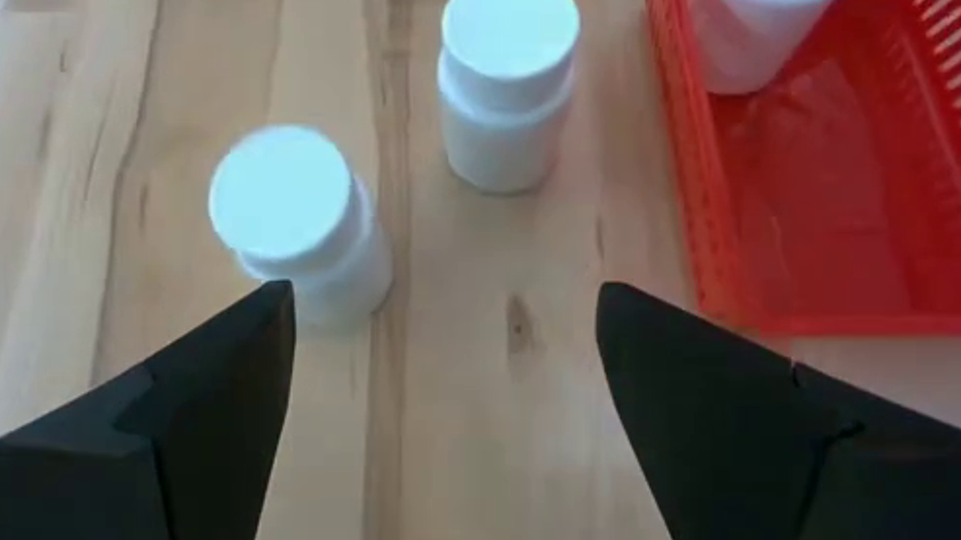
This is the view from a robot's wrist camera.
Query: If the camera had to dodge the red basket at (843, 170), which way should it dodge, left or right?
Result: left
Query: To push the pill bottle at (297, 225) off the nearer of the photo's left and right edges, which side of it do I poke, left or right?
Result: right
